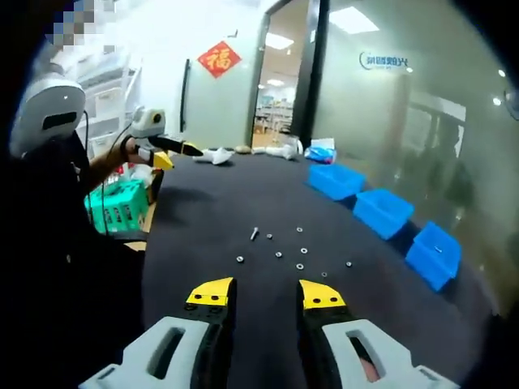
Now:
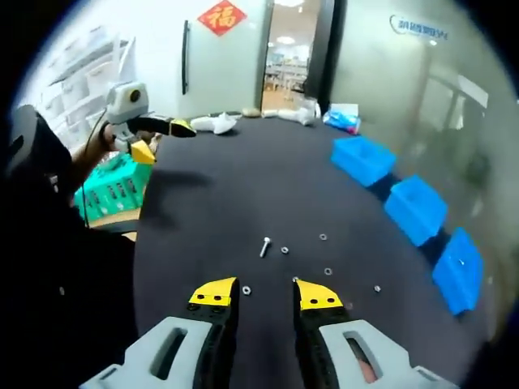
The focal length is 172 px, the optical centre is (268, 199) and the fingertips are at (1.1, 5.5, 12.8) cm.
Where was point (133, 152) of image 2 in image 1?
[155, 160]
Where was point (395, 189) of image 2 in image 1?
[361, 196]
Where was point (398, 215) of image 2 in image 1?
[367, 217]
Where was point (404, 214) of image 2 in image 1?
[372, 215]
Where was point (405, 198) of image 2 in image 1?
[371, 203]
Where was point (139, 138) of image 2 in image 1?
[160, 150]
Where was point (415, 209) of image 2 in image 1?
[382, 210]
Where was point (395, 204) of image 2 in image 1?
[362, 208]
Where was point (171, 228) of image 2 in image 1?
[179, 235]
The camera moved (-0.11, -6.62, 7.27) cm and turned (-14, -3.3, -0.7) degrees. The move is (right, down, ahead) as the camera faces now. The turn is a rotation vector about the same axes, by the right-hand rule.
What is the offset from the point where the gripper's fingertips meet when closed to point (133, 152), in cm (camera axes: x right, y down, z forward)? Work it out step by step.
Match in image 1: (155, 160)
Lens distortion: too large to triangulate
Depth ≈ 18.2 cm
Right of the camera ≈ -19.1 cm
Down from the camera ≈ -6.7 cm
Offset = (right, down, depth) - fingertips = (-19.1, -6.7, 18.2) - (1.1, 5.5, 12.8) = (-20.2, -12.2, 5.4) cm
Between the fingers? no
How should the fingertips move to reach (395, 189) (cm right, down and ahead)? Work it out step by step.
Match in image 1: (361, 196)
Lens distortion: too large to triangulate
Depth ≈ 24.5 cm
Right of the camera ≈ 22.7 cm
Down from the camera ≈ -1.9 cm
Offset = (right, down, depth) - fingertips = (22.7, -1.9, 24.5) - (1.1, 5.5, 12.8) = (21.6, -7.4, 11.7) cm
Between the fingers? no
